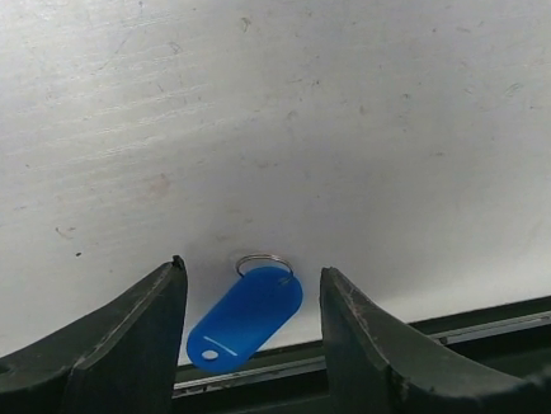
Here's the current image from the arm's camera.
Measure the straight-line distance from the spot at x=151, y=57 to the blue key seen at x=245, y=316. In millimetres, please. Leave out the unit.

86

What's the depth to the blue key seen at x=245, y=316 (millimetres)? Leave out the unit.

166

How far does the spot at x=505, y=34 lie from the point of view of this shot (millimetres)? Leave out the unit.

140

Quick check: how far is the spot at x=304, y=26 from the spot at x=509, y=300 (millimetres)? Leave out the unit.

119

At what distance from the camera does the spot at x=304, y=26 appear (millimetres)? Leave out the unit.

135

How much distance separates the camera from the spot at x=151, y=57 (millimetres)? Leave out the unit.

135

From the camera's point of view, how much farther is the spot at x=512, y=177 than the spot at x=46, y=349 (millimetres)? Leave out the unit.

74

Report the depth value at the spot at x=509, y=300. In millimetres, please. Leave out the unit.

177

